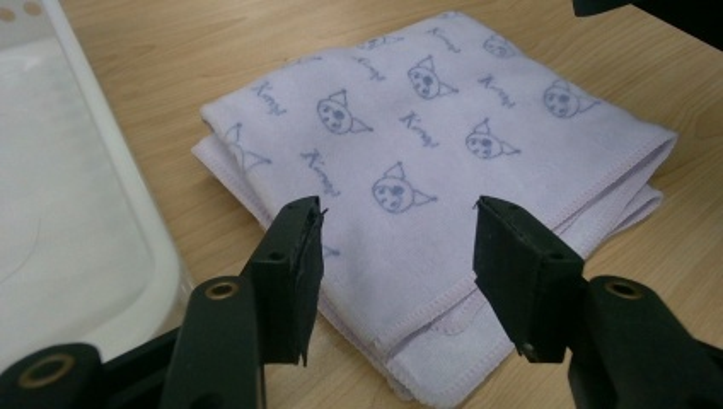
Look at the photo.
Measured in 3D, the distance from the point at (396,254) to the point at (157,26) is 26.0 cm.
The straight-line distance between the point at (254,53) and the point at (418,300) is 21.5 cm.
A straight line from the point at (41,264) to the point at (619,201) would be 27.8 cm long.
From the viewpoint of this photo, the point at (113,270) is 17.0 cm away.
